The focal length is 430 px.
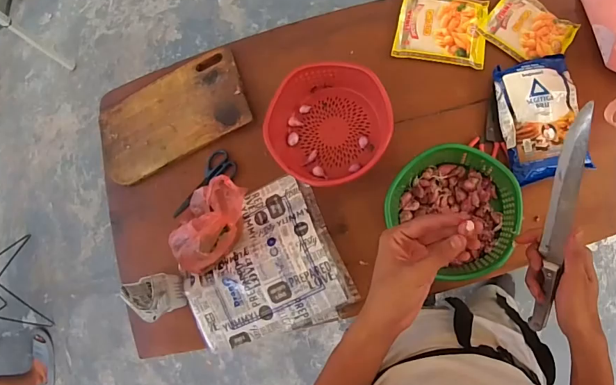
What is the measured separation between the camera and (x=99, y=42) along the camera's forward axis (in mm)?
1928

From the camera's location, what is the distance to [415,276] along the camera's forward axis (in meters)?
0.393

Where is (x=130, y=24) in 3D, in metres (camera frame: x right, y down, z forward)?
(-0.932, -0.800, 1.886)

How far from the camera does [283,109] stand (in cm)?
82.9

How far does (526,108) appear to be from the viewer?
68.6cm

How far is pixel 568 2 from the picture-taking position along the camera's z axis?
28.78 inches

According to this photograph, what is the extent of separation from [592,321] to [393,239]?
0.229 metres

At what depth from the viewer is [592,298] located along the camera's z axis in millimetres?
355

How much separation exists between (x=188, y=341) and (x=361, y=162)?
0.540m

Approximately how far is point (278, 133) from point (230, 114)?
11.1cm

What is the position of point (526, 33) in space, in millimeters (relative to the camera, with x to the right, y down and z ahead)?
(422, -328, 733)

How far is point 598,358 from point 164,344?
2.664 ft

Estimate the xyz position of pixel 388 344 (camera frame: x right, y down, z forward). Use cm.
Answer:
(7.7, 15.6, 41.4)

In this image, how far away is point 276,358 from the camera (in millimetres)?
1502

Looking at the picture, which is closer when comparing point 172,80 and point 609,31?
point 609,31

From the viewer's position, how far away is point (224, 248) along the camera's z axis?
74.2 cm

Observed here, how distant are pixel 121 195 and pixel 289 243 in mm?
415

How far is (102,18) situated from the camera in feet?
6.427

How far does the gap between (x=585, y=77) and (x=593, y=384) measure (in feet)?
2.088
